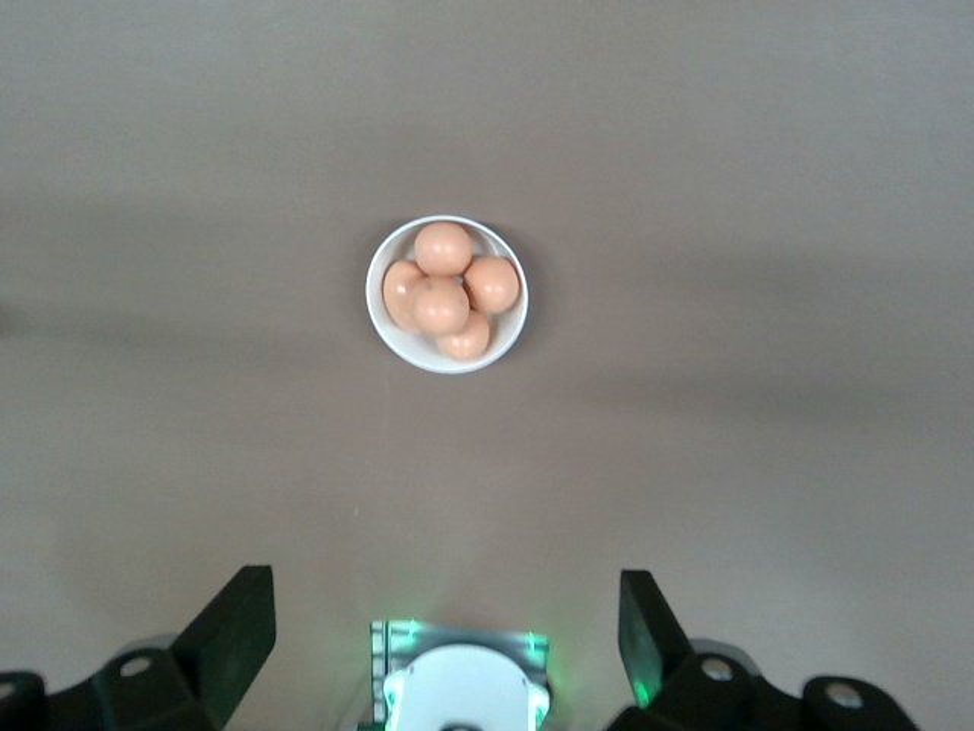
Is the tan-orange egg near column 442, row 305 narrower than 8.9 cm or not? yes
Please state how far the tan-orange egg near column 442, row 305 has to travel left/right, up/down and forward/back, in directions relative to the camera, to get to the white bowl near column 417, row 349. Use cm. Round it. left 2 cm, down 3 cm and forward 5 cm
